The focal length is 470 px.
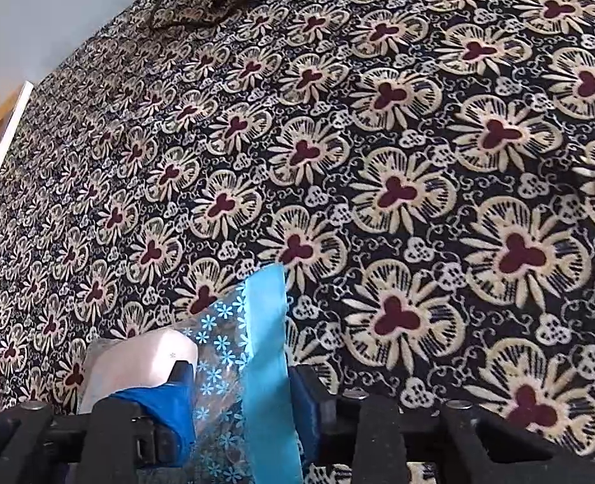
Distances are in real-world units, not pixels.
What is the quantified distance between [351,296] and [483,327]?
0.169 feet

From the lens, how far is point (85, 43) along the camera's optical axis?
1.718 feet

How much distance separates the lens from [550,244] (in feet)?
0.47

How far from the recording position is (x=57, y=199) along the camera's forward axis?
0.35m

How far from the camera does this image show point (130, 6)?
49.0cm

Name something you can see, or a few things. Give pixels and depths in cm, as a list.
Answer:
- bag (239, 385): 13.6 cm

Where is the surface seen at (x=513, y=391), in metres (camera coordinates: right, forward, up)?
(0.066, 0.129, -0.044)

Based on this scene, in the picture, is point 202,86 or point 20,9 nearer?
point 202,86

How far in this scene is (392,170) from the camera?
0.19 m

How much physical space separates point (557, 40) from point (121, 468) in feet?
0.72

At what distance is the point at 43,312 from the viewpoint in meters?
0.29

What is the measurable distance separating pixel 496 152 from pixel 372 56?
3.66 inches

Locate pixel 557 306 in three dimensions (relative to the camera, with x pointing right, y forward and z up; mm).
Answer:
(83, 134, -19)

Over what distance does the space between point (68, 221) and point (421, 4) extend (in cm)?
27.7

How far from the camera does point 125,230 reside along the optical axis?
27.5 cm

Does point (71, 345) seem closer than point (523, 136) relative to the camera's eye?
No

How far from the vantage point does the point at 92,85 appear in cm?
43.2

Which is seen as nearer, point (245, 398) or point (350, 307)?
point (245, 398)
